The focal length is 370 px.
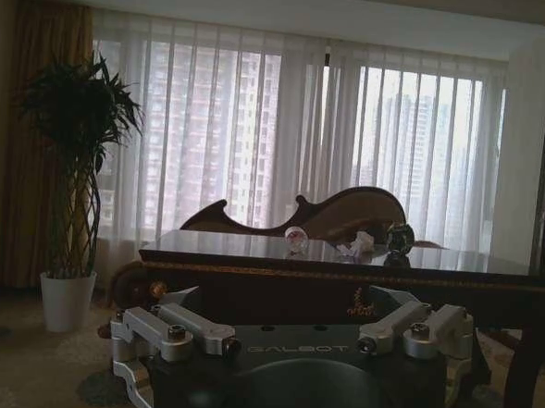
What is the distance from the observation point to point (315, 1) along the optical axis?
236.6 centimetres

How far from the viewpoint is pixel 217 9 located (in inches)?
104.45

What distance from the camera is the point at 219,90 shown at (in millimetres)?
3086

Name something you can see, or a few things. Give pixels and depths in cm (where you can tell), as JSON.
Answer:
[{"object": "tabletop", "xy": [248, 247]}, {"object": "litter", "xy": [365, 241], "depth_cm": 116.2}]

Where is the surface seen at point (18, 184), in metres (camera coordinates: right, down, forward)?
(-1.958, -0.150, 2.762)

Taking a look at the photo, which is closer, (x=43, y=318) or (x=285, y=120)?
(x=43, y=318)

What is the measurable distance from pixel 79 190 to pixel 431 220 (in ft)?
9.60

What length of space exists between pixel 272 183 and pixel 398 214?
1082mm

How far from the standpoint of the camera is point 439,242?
3198 millimetres

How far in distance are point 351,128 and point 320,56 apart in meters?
0.67

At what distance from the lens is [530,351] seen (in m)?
1.00

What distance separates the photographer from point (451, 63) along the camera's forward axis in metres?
3.34

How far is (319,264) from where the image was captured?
3.061ft

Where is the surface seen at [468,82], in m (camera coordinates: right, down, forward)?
(1.799, -1.112, 3.366)

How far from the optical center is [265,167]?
3158 millimetres

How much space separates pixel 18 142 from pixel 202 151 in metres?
1.40

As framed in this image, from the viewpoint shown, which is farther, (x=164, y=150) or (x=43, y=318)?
(x=164, y=150)
